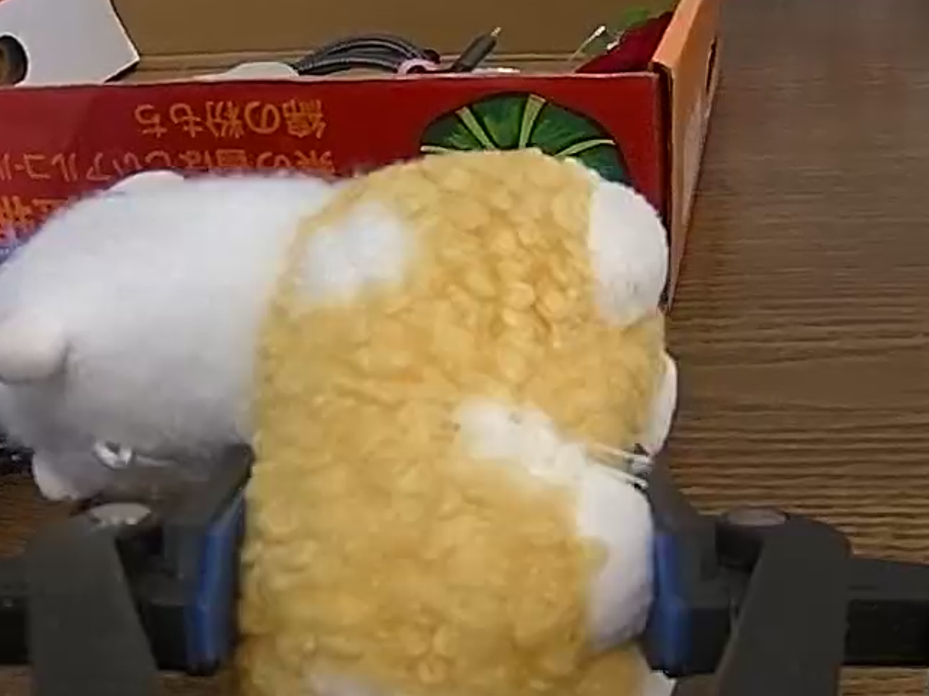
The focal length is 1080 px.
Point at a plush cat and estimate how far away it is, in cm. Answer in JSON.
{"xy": [465, 381], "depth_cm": 12.0}
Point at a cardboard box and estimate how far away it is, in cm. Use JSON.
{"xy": [96, 49], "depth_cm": 53.9}
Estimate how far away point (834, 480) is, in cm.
21.9
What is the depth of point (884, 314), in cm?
27.5
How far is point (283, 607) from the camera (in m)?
0.10
